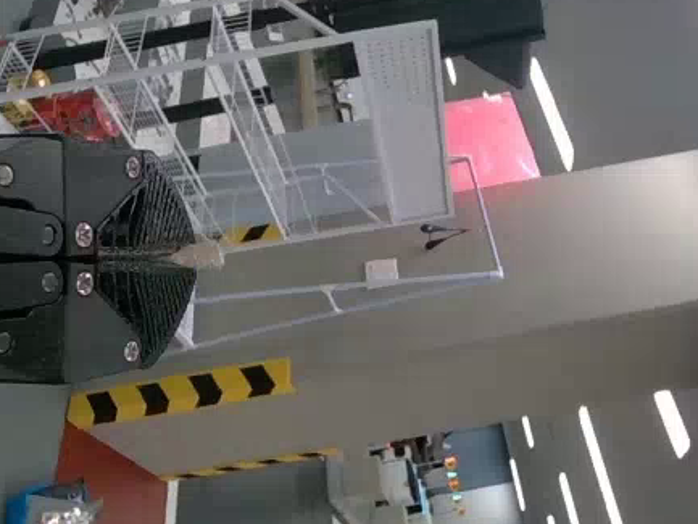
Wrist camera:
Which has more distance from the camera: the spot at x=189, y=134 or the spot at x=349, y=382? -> The spot at x=189, y=134 sits farther back.
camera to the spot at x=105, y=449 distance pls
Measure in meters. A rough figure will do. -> Somewhere near 2.5 m.
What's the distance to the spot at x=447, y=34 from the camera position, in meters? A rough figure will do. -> It's 2.1 m away.
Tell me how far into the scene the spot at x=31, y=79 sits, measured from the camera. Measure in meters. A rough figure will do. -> Its depth is about 1.7 m.
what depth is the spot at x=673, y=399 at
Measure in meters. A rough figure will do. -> About 3.7 m.
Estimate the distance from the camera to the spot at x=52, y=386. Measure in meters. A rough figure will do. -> About 2.3 m from the camera.
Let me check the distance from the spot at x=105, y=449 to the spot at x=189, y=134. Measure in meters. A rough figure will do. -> Around 2.3 m.
